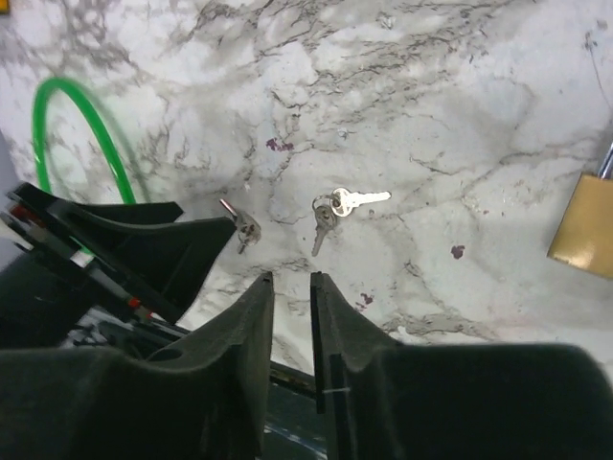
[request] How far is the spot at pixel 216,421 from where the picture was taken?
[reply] about 6.1 centimetres
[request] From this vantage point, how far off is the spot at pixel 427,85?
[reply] about 21.0 centimetres
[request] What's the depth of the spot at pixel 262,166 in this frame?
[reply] about 29.5 centimetres
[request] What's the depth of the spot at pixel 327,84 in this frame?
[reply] about 24.3 centimetres
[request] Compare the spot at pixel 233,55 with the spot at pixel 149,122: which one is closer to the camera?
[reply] the spot at pixel 233,55
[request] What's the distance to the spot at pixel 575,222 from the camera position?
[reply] about 18.1 centimetres
